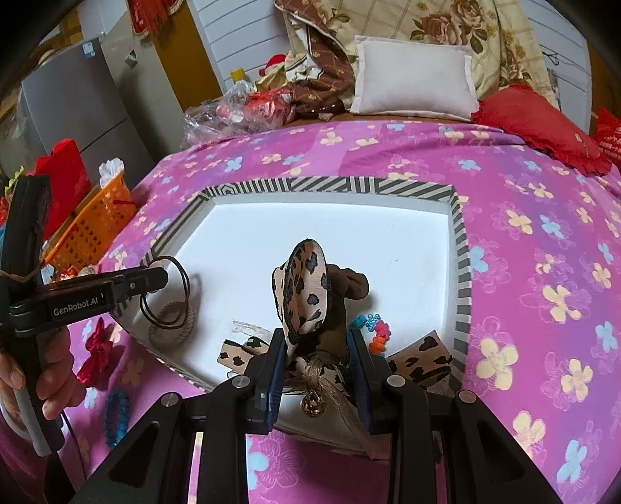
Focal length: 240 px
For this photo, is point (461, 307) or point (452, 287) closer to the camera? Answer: point (461, 307)
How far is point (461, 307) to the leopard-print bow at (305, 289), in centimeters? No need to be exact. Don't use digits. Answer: ten centimetres
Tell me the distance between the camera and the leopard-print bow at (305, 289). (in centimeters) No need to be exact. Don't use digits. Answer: twelve centimetres
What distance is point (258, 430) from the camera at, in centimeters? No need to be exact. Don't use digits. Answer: six centimetres
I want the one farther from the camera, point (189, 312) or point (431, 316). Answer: point (189, 312)
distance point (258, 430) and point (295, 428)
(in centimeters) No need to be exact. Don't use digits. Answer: eight centimetres
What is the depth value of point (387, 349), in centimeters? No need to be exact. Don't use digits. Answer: fifteen centimetres
